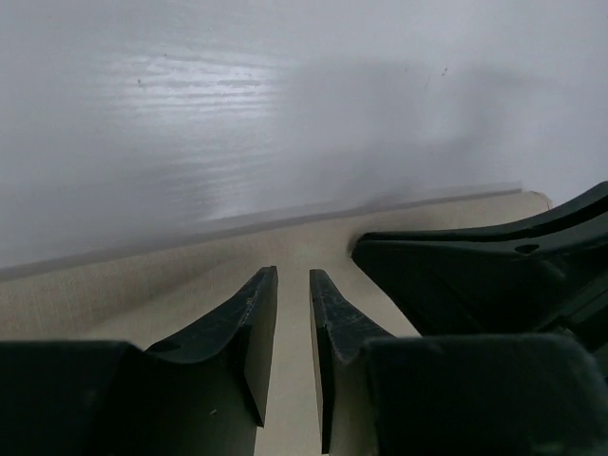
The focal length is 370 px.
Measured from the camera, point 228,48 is 146mm away.
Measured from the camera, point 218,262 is 175mm away.
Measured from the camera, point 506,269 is 151mm away.
